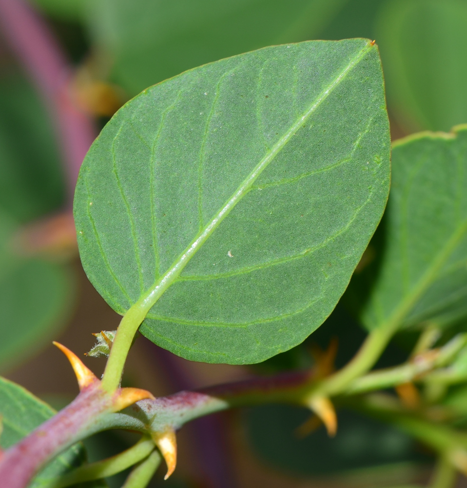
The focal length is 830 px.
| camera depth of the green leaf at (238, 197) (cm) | 8.9 |
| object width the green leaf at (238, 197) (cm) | 3.0 |
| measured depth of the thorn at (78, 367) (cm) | 8.5 |
